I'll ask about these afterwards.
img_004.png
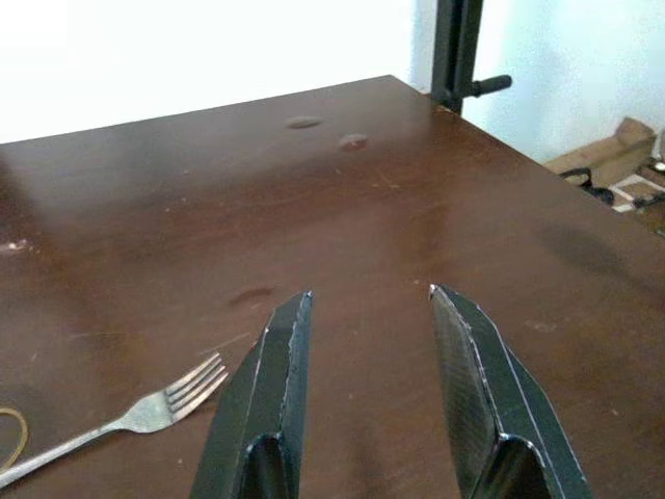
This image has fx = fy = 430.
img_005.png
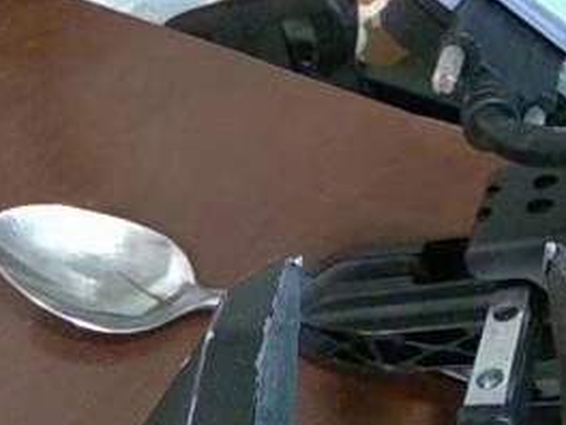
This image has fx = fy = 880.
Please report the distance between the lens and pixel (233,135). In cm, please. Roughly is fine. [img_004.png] 56 cm
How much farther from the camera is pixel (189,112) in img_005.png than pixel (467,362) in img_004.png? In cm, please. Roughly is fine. 27 cm
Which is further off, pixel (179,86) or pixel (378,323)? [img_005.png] pixel (179,86)
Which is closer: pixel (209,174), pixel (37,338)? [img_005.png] pixel (37,338)
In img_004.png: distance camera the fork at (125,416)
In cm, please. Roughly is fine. 24 cm
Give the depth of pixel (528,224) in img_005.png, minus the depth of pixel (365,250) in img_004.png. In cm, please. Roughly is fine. -14 cm
